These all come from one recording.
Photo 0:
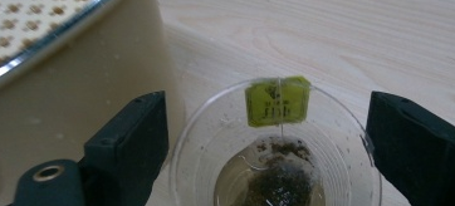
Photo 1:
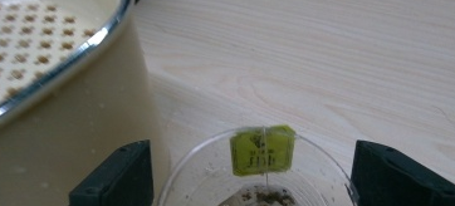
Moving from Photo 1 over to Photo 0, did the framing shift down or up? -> down
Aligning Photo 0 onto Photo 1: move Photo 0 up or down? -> down
